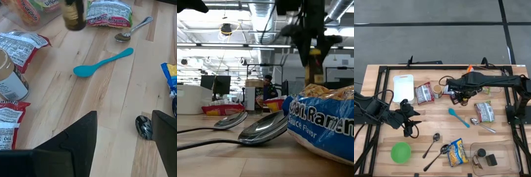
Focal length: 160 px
How far forward, along the gripper's axis, is the jar seen at (73, 13) from the tips of the jaws (cm)? Leave out the unit. 25.6
Which way is the jar seen at (73, 13) from the fingertips, left or right, and how far (cm)? Leave out the unit. Use signs: + is right. -8.9
